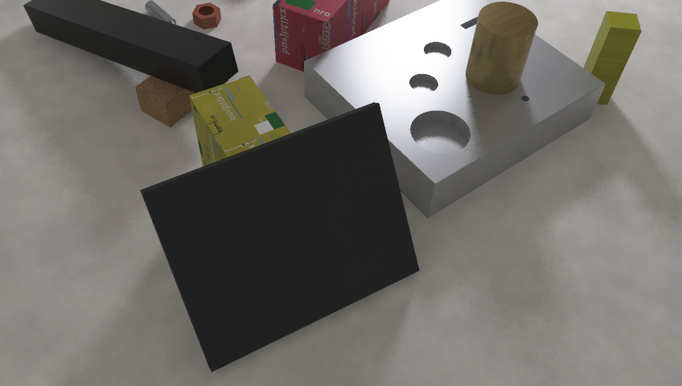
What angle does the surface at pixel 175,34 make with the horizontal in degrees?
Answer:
Approximately 10 deg.
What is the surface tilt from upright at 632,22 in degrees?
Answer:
Approximately 90 deg.
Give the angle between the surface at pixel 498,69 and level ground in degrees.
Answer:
Approximately 90 deg.
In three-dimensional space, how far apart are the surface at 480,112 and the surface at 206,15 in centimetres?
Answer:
Approximately 31.0 cm.
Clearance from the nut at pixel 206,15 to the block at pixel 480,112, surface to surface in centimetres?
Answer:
Approximately 14.2 cm.
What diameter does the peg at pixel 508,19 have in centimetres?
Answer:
Approximately 4.9 cm.
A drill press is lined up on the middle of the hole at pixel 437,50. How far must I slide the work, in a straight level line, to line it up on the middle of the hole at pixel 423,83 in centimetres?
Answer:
Approximately 4.9 cm.
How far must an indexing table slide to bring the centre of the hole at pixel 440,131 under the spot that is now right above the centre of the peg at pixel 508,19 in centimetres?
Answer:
Approximately 9.0 cm.
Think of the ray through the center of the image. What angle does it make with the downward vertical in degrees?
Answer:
Approximately 39 deg.
